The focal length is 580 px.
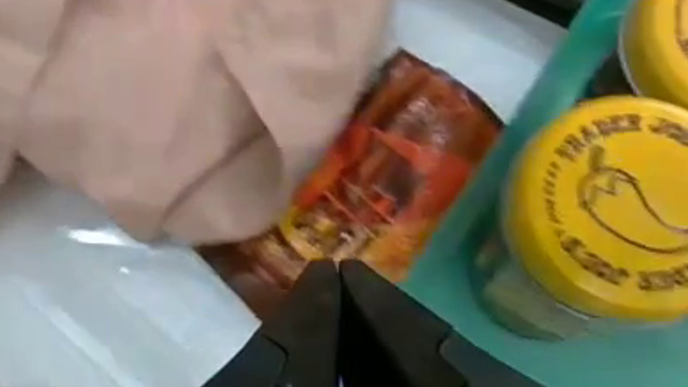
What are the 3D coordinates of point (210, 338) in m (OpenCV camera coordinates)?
(-0.058, 0.062, 0.244)

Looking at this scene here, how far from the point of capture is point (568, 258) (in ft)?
0.406

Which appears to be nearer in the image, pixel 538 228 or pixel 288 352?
pixel 288 352

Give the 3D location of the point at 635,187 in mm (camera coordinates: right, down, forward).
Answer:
(60, -1, 126)

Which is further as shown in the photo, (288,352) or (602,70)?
(602,70)

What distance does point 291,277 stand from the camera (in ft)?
0.786

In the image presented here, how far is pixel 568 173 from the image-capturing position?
0.422 ft

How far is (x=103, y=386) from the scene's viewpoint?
241mm

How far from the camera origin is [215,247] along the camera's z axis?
0.813 ft

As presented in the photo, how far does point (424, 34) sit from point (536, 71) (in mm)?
52

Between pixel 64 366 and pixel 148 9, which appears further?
pixel 148 9

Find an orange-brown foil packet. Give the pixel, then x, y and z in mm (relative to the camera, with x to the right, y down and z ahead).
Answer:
(369,181), at (10, -5, 239)

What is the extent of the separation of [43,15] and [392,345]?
239 mm

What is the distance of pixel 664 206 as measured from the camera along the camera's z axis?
4.89 inches

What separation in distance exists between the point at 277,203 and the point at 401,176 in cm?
5.1

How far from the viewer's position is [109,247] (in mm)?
258

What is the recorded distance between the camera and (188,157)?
0.794ft

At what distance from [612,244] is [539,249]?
0.014 m
